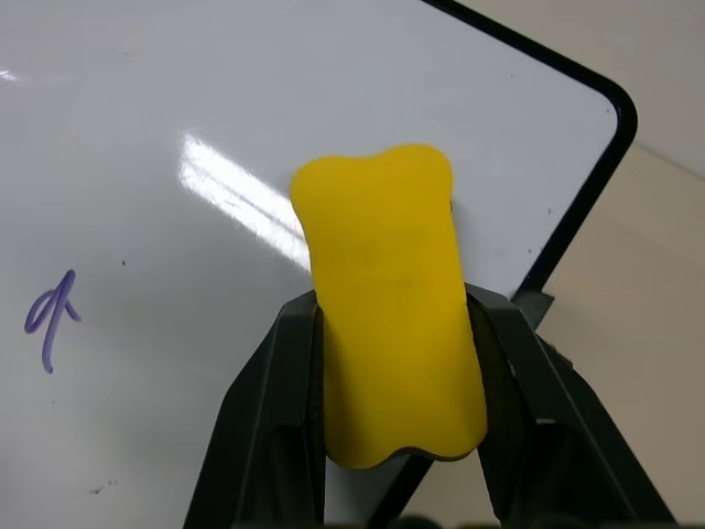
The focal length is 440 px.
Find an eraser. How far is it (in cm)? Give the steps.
Location: (386, 299)
Edge pixels: (367, 157), (409, 449)
Apparent span = √((409 − 367)² + (449 − 157)²) = 295 px
Real span ≈ 6.3 cm
Distance = focal length × real span / apparent span = 440 × 6.3 / 295 = 9.4 cm
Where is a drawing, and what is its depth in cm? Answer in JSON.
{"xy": [49, 314], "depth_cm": 11.8}
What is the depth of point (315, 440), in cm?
6.7
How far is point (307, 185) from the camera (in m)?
0.10
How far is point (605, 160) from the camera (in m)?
0.11
